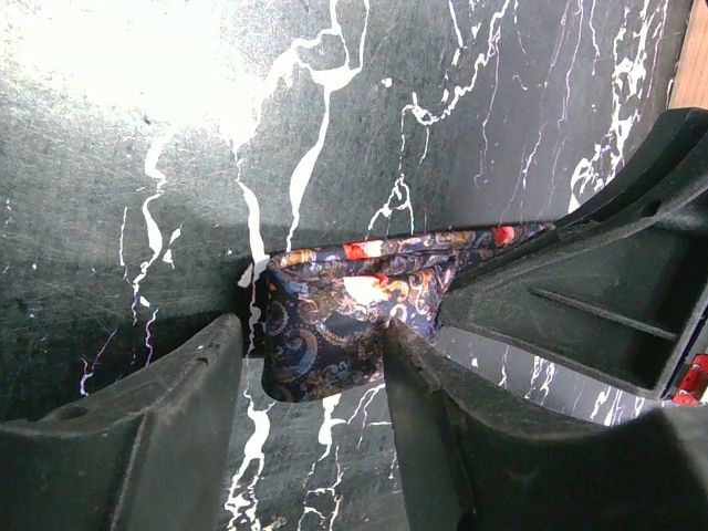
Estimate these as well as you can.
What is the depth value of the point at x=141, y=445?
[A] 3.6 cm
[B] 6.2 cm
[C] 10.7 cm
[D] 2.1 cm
[B] 6.2 cm
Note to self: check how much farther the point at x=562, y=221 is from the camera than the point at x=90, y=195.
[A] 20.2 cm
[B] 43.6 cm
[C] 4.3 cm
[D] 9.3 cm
[D] 9.3 cm
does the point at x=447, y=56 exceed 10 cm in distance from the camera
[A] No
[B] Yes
[B] Yes
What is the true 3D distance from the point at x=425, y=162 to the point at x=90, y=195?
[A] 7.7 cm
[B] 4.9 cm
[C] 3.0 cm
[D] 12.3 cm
[D] 12.3 cm
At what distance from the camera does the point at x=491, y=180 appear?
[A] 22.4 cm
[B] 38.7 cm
[A] 22.4 cm
